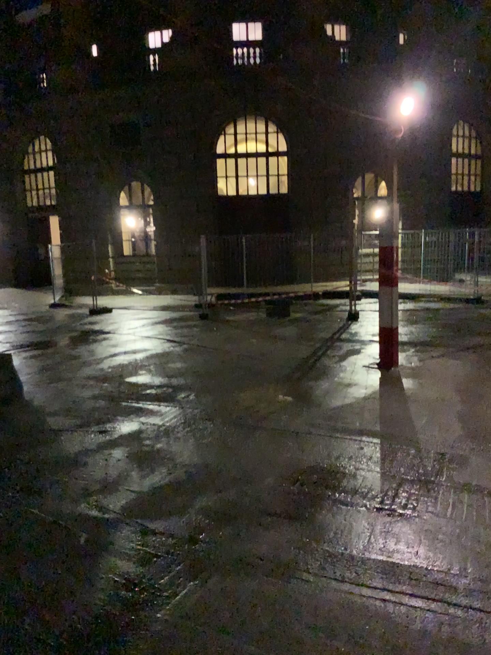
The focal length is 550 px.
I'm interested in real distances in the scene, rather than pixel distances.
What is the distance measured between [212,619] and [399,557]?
0.95 metres

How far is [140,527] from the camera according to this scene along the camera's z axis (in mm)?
2898

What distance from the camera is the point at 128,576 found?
245 centimetres

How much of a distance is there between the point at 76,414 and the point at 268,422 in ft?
5.73

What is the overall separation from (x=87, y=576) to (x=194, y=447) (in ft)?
5.56

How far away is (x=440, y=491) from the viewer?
3.27 m

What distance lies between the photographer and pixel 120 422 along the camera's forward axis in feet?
15.4

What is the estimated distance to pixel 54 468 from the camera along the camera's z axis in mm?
3744

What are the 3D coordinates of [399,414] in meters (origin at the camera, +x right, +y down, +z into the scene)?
(1.35, 0.82, 4.77)

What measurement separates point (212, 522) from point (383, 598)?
3.35ft

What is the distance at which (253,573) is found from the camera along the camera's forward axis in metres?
2.48

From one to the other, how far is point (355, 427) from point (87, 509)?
227 centimetres

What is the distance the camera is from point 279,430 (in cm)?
447

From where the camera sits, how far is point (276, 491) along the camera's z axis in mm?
3332

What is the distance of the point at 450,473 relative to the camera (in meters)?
3.53

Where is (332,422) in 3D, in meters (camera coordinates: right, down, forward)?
(0.74, 0.86, 4.61)

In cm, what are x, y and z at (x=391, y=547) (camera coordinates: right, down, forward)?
(72, 111, 266)
